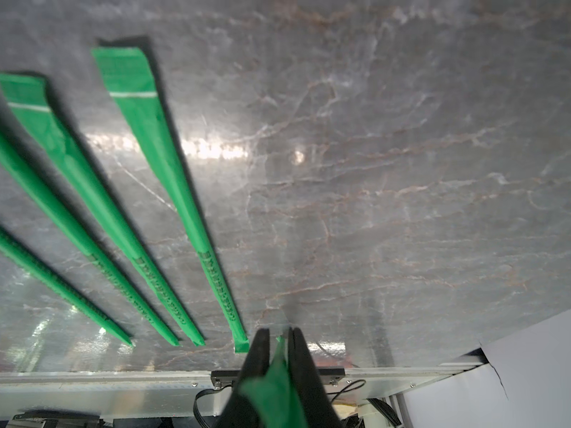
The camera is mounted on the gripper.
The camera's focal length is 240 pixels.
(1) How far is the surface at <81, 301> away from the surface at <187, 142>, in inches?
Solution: 5.9 inches.
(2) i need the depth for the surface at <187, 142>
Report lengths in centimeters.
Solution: 8.4 centimeters.
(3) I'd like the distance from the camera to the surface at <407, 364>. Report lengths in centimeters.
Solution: 35.8 centimeters.
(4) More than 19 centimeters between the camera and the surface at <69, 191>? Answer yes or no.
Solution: No.
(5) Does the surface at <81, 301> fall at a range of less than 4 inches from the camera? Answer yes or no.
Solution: No.
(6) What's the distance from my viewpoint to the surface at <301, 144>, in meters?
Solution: 0.088 meters.
